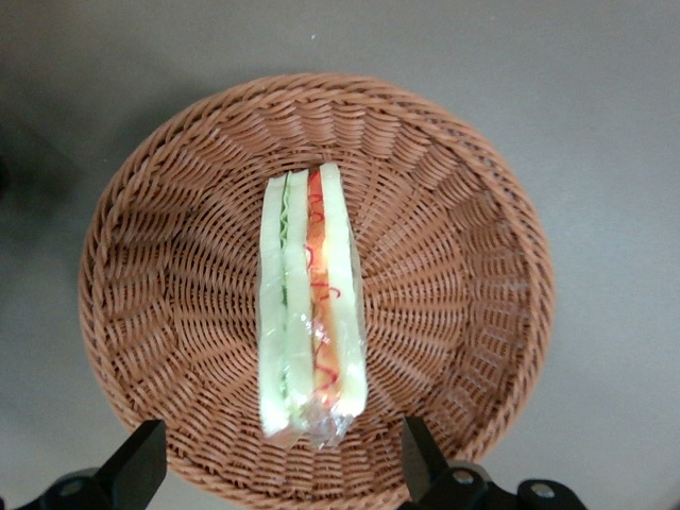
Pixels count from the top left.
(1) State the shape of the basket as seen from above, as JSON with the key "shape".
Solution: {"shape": "round"}
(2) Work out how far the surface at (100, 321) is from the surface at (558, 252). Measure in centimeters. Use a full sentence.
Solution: A straight line from the surface at (100, 321) to the surface at (558, 252) would be 31.7 cm long.
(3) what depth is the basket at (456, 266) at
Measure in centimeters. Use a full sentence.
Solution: The camera is separated from the basket at (456, 266) by 29.2 cm.
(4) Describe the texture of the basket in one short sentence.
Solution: It has a woven wicker texture with a braided rim.
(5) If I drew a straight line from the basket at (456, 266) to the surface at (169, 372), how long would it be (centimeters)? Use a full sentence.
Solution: As the crow flies, the basket at (456, 266) to the surface at (169, 372) is 21.9 cm.
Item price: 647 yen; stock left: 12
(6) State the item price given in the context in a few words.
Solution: 647 yen
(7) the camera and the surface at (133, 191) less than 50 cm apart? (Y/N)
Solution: Y
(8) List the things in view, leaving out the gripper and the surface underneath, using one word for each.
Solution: Basket, sandwich
